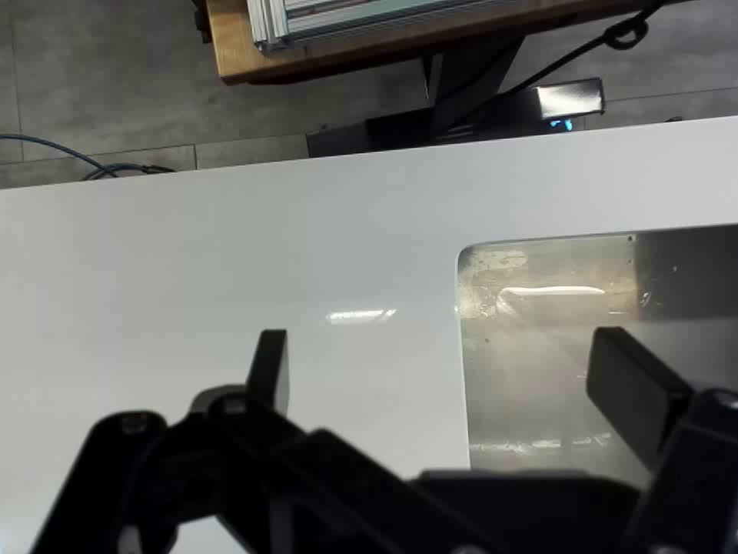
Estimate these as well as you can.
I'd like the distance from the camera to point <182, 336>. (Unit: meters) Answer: 0.505 meters
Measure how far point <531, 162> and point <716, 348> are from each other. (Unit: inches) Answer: 14.0 inches
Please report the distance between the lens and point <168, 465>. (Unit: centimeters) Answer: 10.5 centimeters
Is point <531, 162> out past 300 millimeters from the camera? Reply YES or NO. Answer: YES
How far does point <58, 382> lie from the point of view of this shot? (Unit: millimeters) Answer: 517 millimeters
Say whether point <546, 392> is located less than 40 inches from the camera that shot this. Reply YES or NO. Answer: YES
